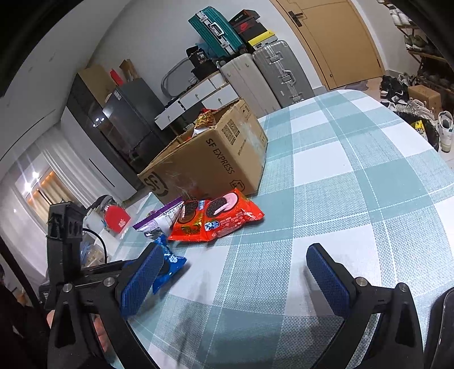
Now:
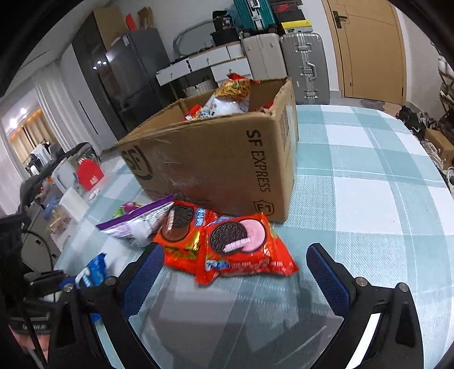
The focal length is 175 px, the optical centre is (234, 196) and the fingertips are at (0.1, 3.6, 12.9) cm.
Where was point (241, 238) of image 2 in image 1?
[223, 204]
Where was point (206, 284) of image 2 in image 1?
[208, 241]
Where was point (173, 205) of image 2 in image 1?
[184, 203]
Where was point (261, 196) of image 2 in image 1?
[231, 177]
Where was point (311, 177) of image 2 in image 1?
[277, 160]
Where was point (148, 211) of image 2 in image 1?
[167, 209]
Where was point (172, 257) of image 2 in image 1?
[186, 234]
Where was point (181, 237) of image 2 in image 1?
[190, 219]
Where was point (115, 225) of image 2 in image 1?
[146, 223]
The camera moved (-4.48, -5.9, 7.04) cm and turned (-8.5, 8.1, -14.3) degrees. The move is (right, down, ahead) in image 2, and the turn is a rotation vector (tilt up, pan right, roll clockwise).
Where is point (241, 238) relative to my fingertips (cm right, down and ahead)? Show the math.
In image 1: (223, 204)
Lens distortion: small
Corrected for the turn = (223, 204) rotated by (8.5, -8.1, 14.3) degrees = (199, 172)
Parallax in y = 172 − 238 = -66 px
Pixels from centre = 172 − 196 = -24 px
Depth = (focal length × move down − pixels from centre × move ahead) / parallax = (175 × (-5.9) − (-24) × 7.04) / (-66) = (-1032.5 − (-168.96)) / (-66) = -863.54 / (-66) = 13.1 cm
Right of the camera = (x − centre x) × depth / focal length = (241 − 234) × 13.1 / 175 = 0.5 cm
Down from the camera = (y − centre y) × depth / focal length = (238 − 196) × 13.1 / 175 = 3.1 cm
From the fingertips = (right, down, depth) − fingertips = (0.5, 3.1, 13.1) − (0.1, 3.6, 12.9) = (0.4, -0.5, 0.2) cm
Would the fingertips close on that exact spot? yes
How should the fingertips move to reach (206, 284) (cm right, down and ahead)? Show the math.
In image 1: (208, 241)
Lens distortion: too large to triangulate
Depth by eye ≈ 13.9 cm
Right of the camera ≈ -2.5 cm
Down from the camera ≈ 7.8 cm
From the fingertips = (right, down, depth) − fingertips = (-2.5, 7.8, 13.9) − (0.1, 3.6, 12.9) = (-2.6, 4.2, 1.0) cm
Would the fingertips close on that exact spot? no
